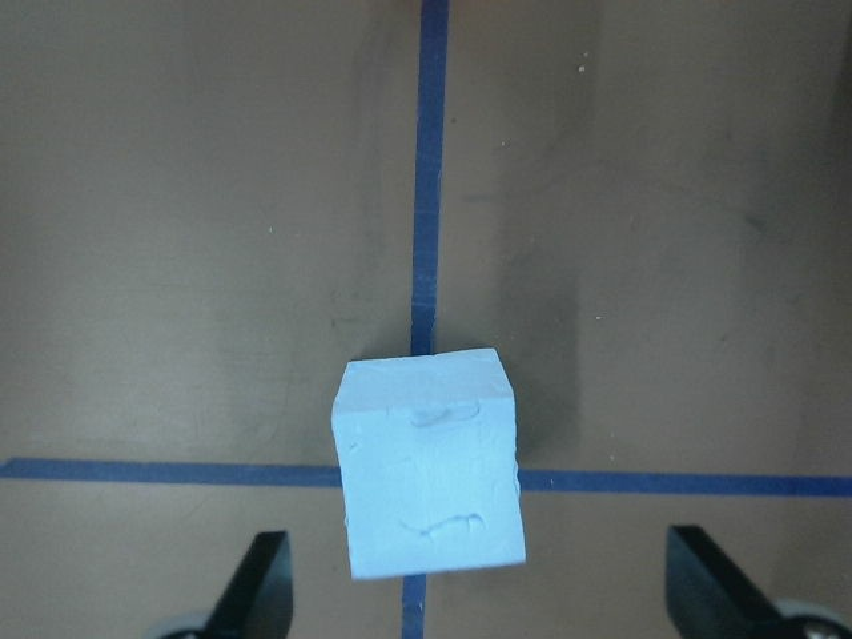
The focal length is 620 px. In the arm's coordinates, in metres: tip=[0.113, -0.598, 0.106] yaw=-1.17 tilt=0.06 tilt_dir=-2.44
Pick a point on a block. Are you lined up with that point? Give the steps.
Block: pixel (421, 425)
Spot straight below the gripper: (462, 473)
Offset right in the image: about -0.014 m
Offset up in the image: about 0.017 m
Image right, in the arm's axes = (cos(yaw), sin(yaw)) = (cos(-1.17), sin(-1.17)) = (0.390, -0.921)
Image up, in the arm's axes = (-sin(yaw), cos(yaw)) = (0.921, 0.390)
Move = offset right * image right + offset up * image up = -0.014 * (0.390, -0.921) + 0.017 * (0.921, 0.390) = (0.010, 0.020) m
Target = tip + move = (0.113, -0.598) + (0.010, 0.020) = (0.123, -0.578) m
Distance to move = sqrt(0.010^2 + 0.020^2) = 0.022 m
Lined up (within 0.02 m)? 0.022 >= 0.02, so no
